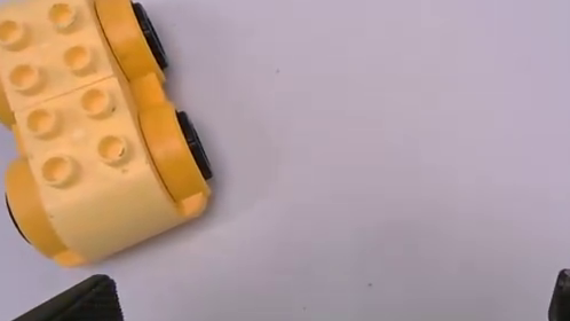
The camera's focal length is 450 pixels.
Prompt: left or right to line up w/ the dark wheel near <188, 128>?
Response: Left.

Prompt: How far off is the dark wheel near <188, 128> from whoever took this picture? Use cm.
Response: 15.0 centimeters.

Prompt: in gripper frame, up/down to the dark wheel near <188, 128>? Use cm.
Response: Up: 0.9 centimeters.

